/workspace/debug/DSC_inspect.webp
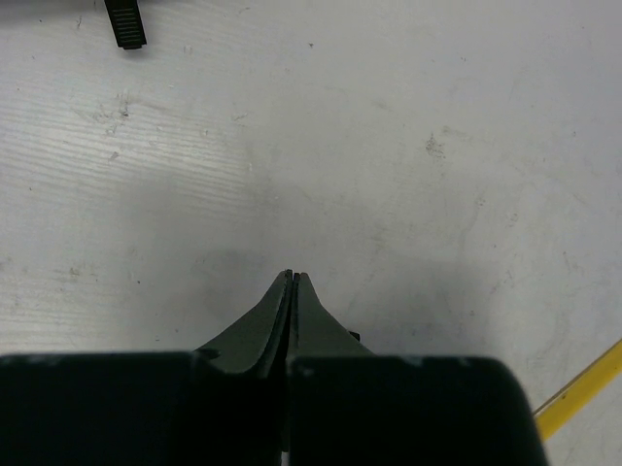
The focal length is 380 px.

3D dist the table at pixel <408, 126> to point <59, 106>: 20.0 centimetres
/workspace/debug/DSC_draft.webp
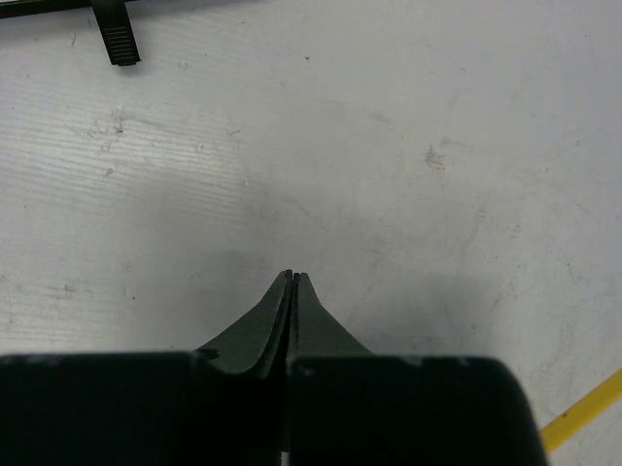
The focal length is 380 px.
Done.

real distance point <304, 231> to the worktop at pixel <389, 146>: 7.9 centimetres
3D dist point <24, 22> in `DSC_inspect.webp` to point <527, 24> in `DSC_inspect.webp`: 31.5 centimetres
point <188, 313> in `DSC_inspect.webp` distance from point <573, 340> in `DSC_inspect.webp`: 33.5 centimetres
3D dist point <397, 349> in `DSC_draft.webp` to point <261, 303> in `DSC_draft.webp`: 18.5 centimetres
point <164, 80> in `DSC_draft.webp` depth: 19.8 centimetres
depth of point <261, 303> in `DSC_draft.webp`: 10.8 centimetres
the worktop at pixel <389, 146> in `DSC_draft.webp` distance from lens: 24.7 centimetres
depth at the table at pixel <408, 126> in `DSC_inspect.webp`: 25.3 centimetres
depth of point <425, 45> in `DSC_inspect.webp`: 25.0 centimetres
